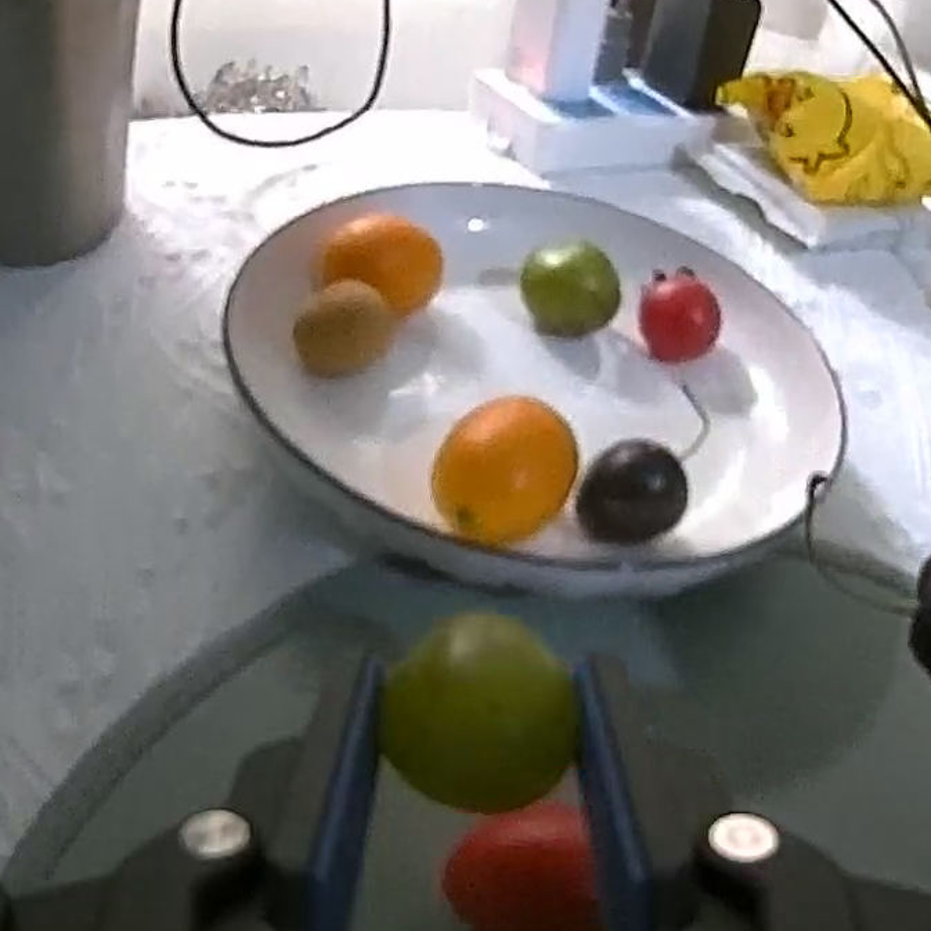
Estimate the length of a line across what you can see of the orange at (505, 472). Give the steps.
Physical size: about 3.0 cm
Edges: (461, 419), (546, 522)
Size in pixels = sqrt((546 - 461)^2 + (522 - 419)^2) = 134 px
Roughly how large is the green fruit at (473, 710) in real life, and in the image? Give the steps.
Physical size: about 2.7 cm
Edges: (413, 647), (549, 790)
Size in pixels = sqrt((549 - 413)^2 + (790 - 647)^2) = 197 px
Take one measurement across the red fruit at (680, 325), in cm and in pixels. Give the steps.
Physical size: about 2.8 cm
Edges: (674, 274), (685, 361)
Size in pixels = sqrt((685 - 674)^2 + (361 - 274)^2) = 88 px
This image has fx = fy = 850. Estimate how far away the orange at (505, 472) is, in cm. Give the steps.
Distance = focal length * physical size / size in pixels = 850 * 3.0 / 134 = 19.0 cm
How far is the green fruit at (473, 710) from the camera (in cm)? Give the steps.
Distance = focal length * physical size / size in pixels = 850 * 2.7 / 197 = 11.6 cm
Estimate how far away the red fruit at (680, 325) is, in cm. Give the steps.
Distance = focal length * physical size / size in pixels = 850 * 2.8 / 88 = 27.0 cm
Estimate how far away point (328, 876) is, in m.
0.08
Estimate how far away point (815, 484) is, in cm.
20.1
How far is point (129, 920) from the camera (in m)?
0.07
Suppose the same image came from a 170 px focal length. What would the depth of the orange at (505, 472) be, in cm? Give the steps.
Distance = focal length * physical size / size in pixels = 170 * 3.0 / 134 = 3.8 cm
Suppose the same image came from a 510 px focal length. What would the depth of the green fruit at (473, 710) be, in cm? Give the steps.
Distance = focal length * physical size / size in pixels = 510 * 2.7 / 197 = 7.0 cm
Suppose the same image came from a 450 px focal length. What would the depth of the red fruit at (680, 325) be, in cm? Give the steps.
Distance = focal length * physical size / size in pixels = 450 * 2.8 / 88 = 14.3 cm
